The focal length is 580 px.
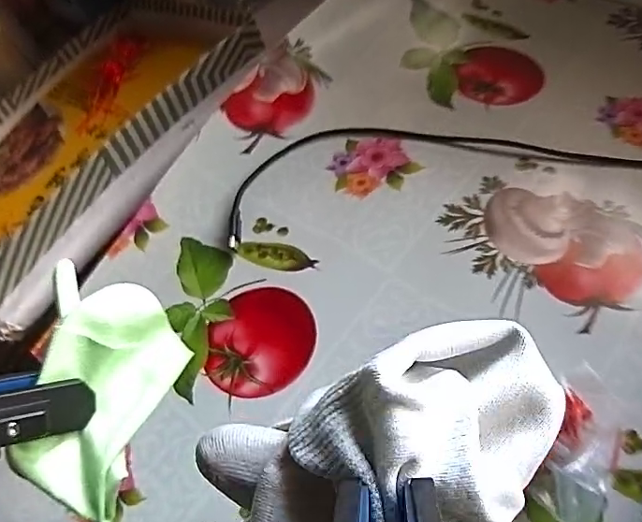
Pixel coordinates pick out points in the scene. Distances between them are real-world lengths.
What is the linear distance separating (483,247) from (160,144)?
0.278 meters

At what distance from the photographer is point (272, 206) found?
0.367 meters

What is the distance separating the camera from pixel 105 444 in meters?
0.191

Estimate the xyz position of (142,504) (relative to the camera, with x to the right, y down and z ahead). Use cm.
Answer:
(-9.8, 12.6, 27.6)

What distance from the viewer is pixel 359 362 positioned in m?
0.290

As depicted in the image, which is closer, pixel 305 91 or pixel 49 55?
pixel 305 91

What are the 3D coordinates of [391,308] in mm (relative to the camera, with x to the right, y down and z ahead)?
(37, 25, 303)

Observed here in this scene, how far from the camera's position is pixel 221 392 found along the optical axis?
301mm

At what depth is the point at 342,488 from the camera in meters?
0.112

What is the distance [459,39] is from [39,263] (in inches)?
14.37

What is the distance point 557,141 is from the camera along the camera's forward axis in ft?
1.122

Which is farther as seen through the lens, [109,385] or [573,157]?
[573,157]

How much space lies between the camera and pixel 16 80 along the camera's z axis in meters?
0.569

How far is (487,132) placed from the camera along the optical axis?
1.182 feet

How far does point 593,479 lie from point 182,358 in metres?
0.178

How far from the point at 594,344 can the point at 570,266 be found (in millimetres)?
48

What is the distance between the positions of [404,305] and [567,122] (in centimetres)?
17.4

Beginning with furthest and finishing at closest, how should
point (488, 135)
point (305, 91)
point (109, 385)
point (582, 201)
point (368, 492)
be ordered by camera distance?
point (305, 91), point (488, 135), point (582, 201), point (109, 385), point (368, 492)

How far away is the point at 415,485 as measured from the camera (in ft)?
0.351

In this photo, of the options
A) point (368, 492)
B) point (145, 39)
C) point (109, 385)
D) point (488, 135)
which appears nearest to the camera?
point (368, 492)

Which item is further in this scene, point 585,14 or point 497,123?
point 585,14

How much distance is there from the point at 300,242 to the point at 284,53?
5.70 inches

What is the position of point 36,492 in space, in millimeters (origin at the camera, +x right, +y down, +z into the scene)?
(-176, 132, 298)
